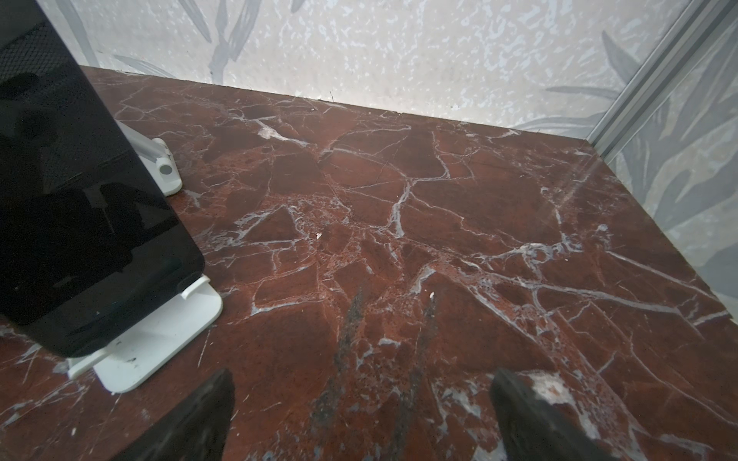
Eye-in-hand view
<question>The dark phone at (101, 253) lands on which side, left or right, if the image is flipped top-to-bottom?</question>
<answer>left</answer>
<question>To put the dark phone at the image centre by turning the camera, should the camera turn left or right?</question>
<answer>left</answer>
